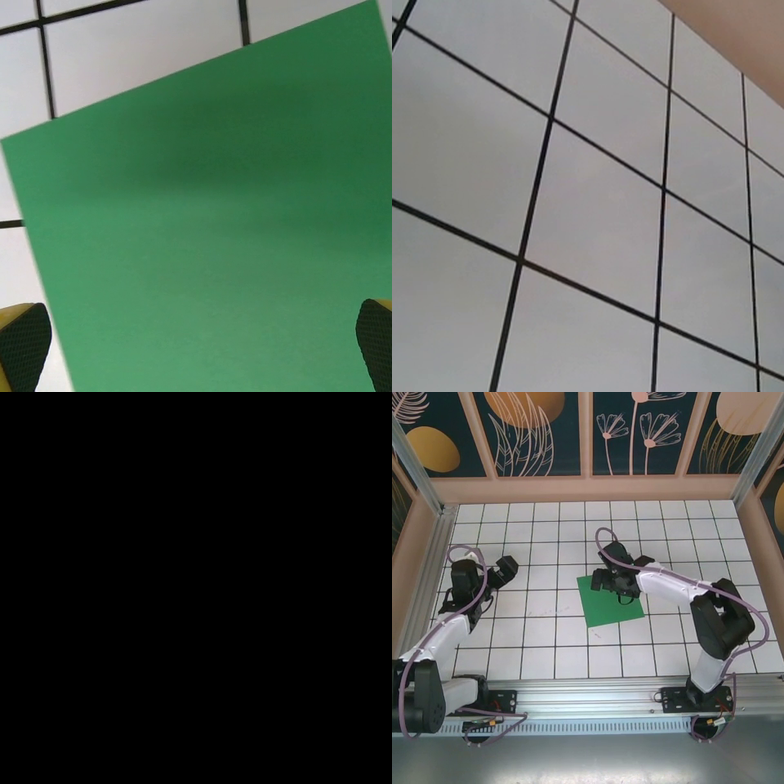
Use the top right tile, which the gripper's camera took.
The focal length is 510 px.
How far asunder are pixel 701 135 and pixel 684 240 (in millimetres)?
109

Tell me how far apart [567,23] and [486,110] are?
0.118 metres

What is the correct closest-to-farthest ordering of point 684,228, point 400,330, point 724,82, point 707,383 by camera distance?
point 400,330, point 707,383, point 684,228, point 724,82

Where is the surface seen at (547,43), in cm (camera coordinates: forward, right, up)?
(34.6, -2.7, 10.2)

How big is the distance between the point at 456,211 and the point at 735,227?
0.240 meters

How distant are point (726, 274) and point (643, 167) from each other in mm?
101

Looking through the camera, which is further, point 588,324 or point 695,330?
point 695,330

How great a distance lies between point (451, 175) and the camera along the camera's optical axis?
25.7 centimetres

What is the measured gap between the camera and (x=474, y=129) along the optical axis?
278 mm

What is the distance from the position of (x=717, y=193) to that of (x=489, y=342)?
0.240 m

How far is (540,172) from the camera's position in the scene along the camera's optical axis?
297 mm

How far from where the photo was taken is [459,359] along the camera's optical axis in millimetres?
221

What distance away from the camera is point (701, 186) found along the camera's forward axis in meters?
0.398

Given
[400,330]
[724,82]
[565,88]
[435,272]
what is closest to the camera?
[400,330]

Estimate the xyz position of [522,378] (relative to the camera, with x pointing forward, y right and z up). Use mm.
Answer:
(236, -31, -86)

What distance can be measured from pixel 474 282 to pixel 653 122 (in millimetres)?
204

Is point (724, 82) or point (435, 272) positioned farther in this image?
point (724, 82)

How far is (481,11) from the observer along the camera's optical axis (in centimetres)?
31.8

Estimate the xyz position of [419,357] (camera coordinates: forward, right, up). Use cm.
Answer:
(21.0, -7.1, -6.8)

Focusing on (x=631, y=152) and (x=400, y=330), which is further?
(x=631, y=152)

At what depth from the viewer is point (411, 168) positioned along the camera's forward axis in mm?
244

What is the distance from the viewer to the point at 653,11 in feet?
1.489

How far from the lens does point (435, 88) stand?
0.891 feet
